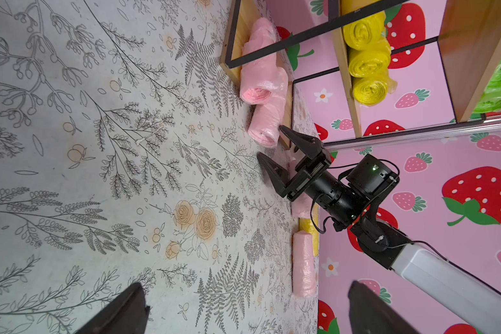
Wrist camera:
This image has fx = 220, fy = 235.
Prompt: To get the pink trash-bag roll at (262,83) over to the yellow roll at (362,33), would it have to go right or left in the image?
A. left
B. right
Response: B. right

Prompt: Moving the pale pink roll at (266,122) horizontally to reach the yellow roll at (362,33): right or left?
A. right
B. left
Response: A. right

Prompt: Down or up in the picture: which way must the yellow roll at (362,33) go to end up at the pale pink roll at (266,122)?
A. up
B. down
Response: B. down

